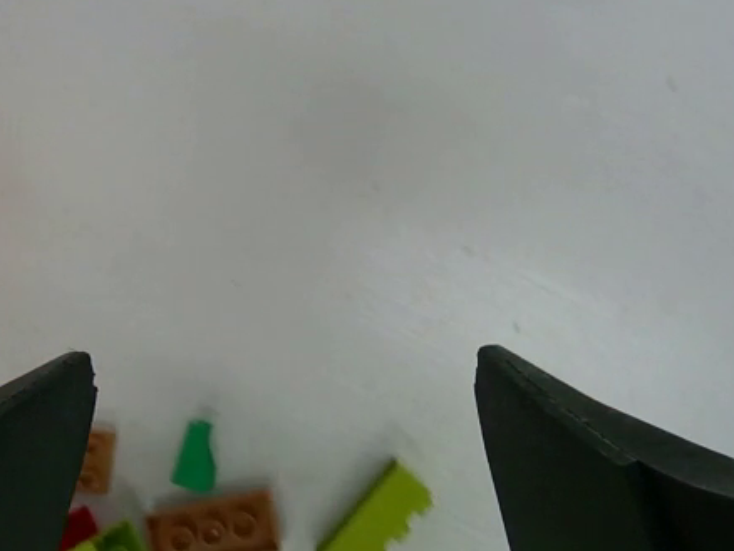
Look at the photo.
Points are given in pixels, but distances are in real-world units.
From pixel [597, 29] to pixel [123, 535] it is 35.7 cm.
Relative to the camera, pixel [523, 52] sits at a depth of 36.3 cm.
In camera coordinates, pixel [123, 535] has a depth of 31.0 cm.
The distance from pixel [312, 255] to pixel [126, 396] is 12.2 cm.
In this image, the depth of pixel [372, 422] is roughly 33.6 cm.
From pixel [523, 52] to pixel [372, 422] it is 21.2 cm.
